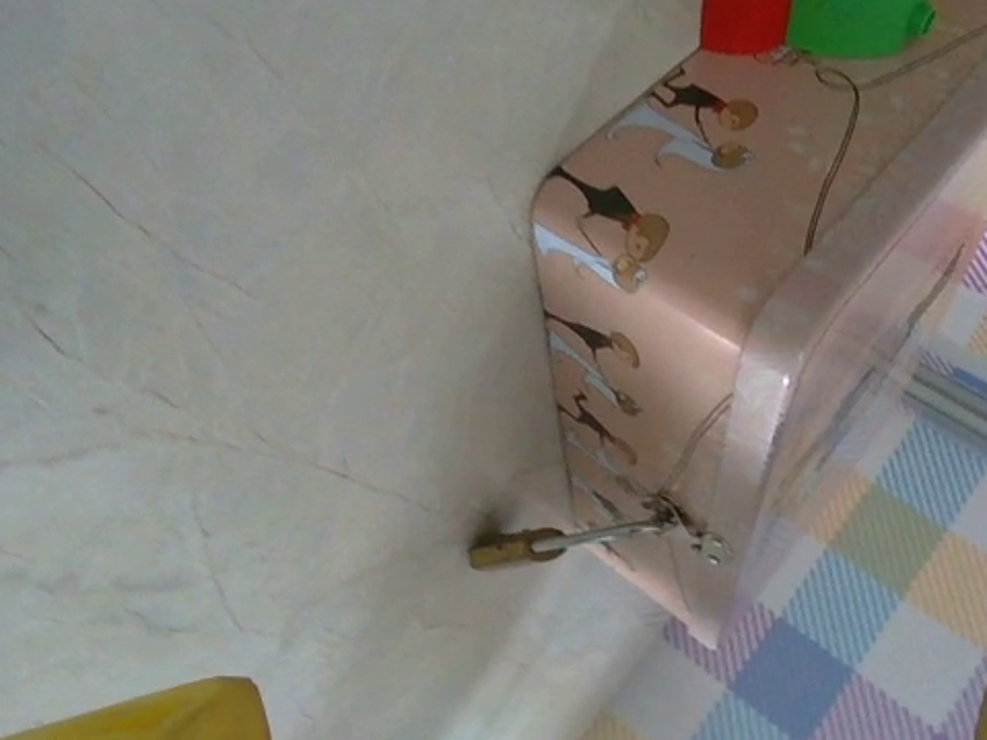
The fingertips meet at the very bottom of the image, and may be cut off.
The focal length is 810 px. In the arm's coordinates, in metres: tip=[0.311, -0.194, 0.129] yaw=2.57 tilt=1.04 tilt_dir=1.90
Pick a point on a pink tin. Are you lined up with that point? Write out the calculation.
Pink tin: at (784, 260)
Spot straight below the gripper: (61, 282)
Offset right in the picture ≈ 0.116 m
Offset up in the picture ≈ -0.051 m, ignoring height (the point only appears above the landing spot because of the viewpoint)
Picture right, in the arm's axes = (cos(yaw), sin(yaw)) = (cos(2.57), sin(2.57)) = (-0.841, 0.541)
Picture up, in the arm's axes = (-sin(yaw), cos(yaw)) = (-0.541, -0.841)
Move = offset right × picture right + offset up × picture up = 0.116 × (-0.841, 0.541) + (-0.051) × (-0.541, -0.841) = (-0.070, 0.106) m
Target = tip + move = (0.311, -0.194) + (-0.070, 0.106) = (0.241, -0.088) m
Length of the move = √((-0.070)² + 0.106²) = 0.127 m
Lined up (within 0.02 m)? 0.127 ≥ 0.02, so no
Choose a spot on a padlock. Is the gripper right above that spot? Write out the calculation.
Padlock: at (516, 551)
Spot straight below the gripper: (61, 282)
Offset right in the picture ≈ 0.052 m
Offset up in the picture ≈ -0.183 m
Picture right, in the arm's axes = (cos(yaw), sin(yaw)) = (cos(2.57), sin(2.57)) = (-0.841, 0.541)
Picture up, in the arm's axes = (-sin(yaw), cos(yaw)) = (-0.541, -0.841)
Move = offset right × picture right + offset up × picture up = 0.052 × (-0.841, 0.541) + (-0.183) × (-0.541, -0.841) = (0.055, 0.182) m
Target = tip + move = (0.311, -0.194) + (0.055, 0.182) = (0.366, -0.012) m
Length of the move = √(0.055² + 0.182²) = 0.190 m
Lined up (within 0.02 m)? 0.190 ≥ 0.02, so no
